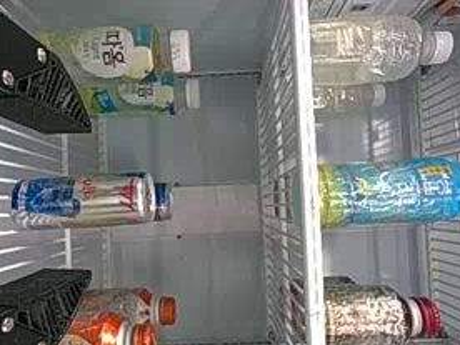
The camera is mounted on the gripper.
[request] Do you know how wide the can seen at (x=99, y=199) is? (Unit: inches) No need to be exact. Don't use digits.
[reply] Two inches
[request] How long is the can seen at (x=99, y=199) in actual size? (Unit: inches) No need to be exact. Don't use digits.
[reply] Five inches
